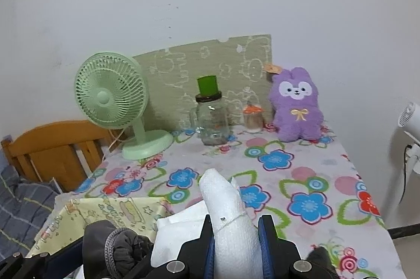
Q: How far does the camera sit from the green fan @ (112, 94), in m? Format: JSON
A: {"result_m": 0.494}
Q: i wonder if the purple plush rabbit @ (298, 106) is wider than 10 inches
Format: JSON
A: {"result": false}
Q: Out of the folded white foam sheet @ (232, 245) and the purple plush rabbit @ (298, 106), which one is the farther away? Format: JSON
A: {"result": "purple plush rabbit"}
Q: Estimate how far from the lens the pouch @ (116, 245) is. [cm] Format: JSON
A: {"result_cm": 12.8}
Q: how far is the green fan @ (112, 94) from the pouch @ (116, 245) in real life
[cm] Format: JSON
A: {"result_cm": 48.6}
